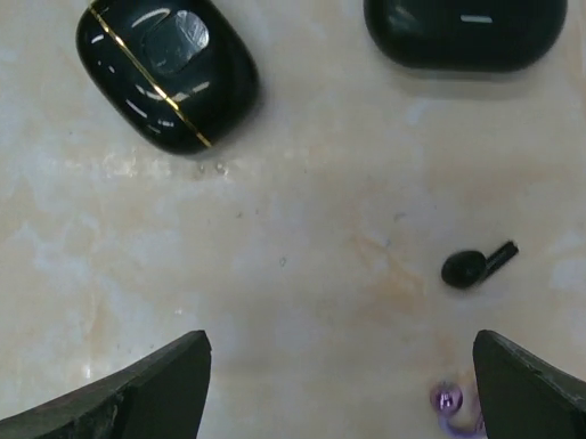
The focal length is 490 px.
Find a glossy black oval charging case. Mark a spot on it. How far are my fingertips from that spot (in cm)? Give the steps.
Where the fingertips would meet: at (341, 345), depth ~ 14.9 cm
Glossy black oval charging case: at (444, 34), depth ~ 15.6 cm
Forward = object depth - fingertip depth = 15.6 - 14.9 = 0.7 cm
Right of the fingertips ~ 3.2 cm
Down from the fingertips ~ -9.7 cm
Distance = sqrt(forward**2 + right**2 + down**2) = sqrt(0.7**2 + 3.2**2 + (-9.7)**2) = 10.2 cm
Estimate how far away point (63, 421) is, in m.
0.08
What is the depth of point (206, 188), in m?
0.17
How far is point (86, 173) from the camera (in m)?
0.17
